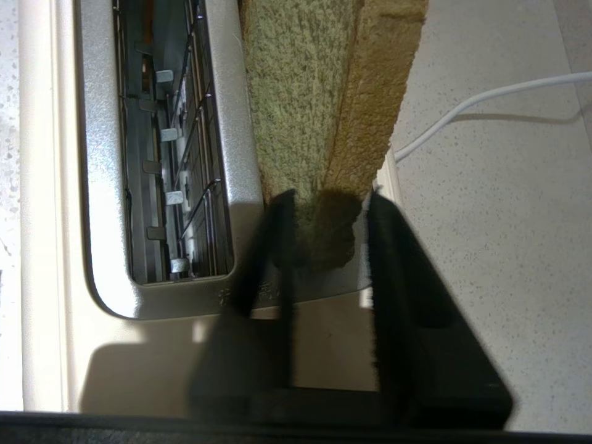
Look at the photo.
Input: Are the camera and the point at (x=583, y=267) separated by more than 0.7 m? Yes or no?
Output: no
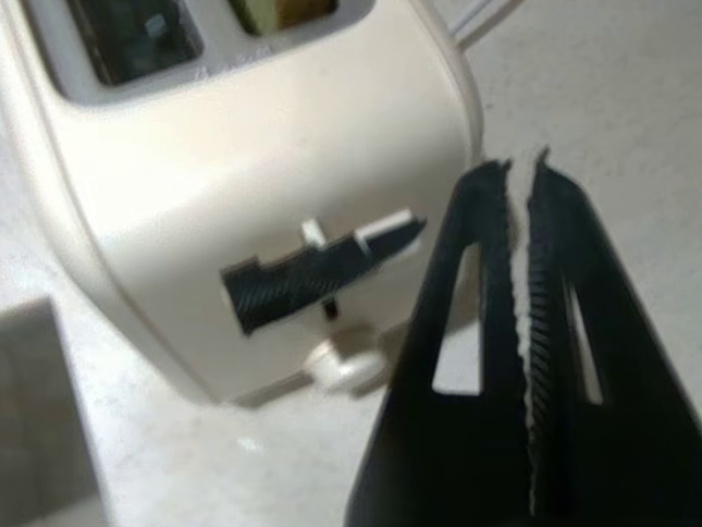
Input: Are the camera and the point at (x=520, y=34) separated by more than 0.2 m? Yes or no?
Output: yes
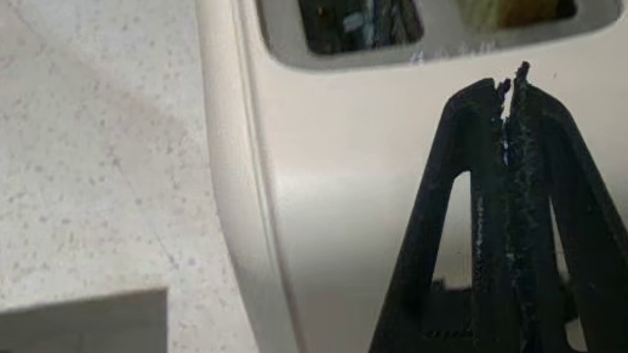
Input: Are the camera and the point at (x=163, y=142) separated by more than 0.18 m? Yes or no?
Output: yes
